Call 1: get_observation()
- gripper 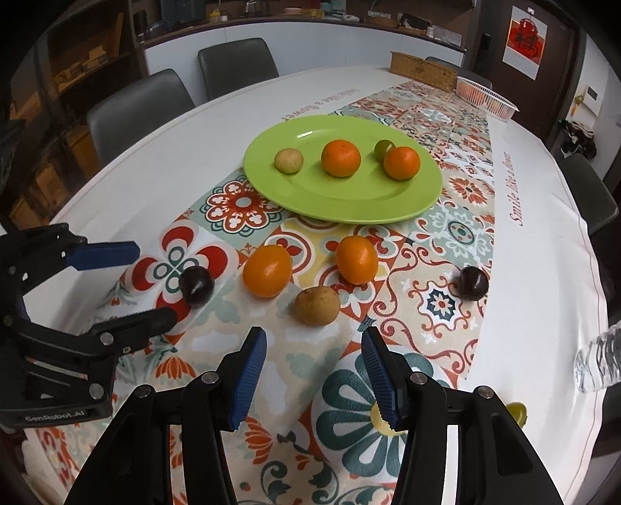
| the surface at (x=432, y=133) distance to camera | 13.3 inches |
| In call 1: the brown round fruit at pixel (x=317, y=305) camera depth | 5.6 inches |
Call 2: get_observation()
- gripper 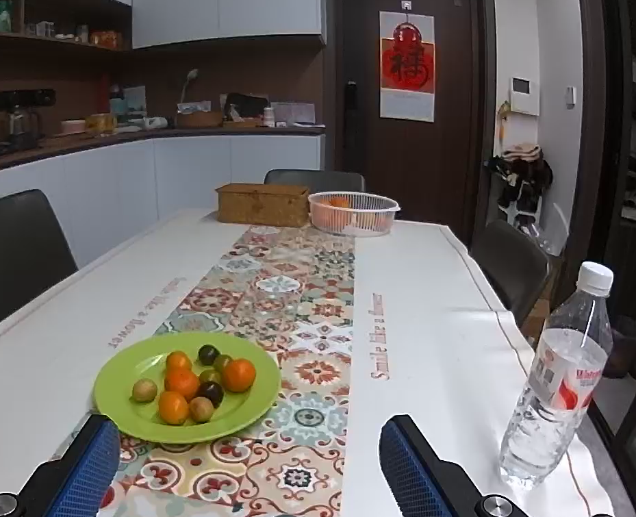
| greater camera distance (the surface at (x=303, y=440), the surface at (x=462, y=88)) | the surface at (x=462, y=88) |
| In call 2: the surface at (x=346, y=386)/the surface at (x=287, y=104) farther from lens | the surface at (x=287, y=104) |
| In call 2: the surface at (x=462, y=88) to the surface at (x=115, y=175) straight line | 79.2 inches |
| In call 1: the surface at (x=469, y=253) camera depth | 7.7 inches |
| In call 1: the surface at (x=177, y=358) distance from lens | 5.5 inches |
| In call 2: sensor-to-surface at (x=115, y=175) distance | 68.7 inches |
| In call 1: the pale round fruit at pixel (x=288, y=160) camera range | 8.7 inches |
